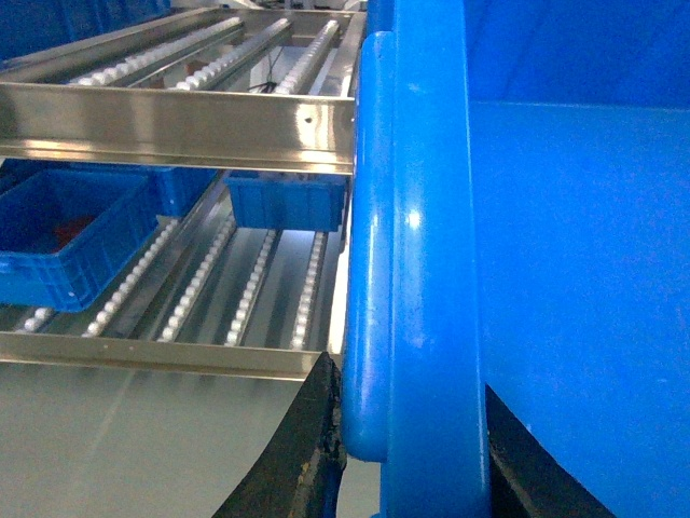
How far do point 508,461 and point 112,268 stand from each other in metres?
1.257

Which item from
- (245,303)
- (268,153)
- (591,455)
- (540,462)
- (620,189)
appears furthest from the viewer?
(245,303)

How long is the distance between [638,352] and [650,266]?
0.052m

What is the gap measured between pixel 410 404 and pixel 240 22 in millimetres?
1536

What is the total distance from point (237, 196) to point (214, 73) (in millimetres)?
444

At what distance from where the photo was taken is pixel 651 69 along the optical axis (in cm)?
25.1

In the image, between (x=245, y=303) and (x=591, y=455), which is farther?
(x=245, y=303)

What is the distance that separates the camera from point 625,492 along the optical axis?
0.199 metres

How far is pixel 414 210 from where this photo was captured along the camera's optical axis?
78mm

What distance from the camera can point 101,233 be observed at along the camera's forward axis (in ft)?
3.541

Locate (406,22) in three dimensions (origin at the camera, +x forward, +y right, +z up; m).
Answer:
(0.094, 0.011, 0.053)

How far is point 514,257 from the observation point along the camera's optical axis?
245 millimetres

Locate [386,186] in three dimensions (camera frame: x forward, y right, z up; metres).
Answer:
(0.081, 0.006, 0.015)

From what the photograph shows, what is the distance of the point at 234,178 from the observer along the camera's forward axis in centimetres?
121.7

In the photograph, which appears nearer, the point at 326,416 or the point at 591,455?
the point at 326,416

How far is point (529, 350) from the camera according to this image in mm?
227

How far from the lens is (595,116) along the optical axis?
27.5 centimetres

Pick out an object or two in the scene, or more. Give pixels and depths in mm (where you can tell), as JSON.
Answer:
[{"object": "blue box", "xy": [70, 243]}, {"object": "smaller blue bin", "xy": [286, 200], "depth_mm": 1234}]
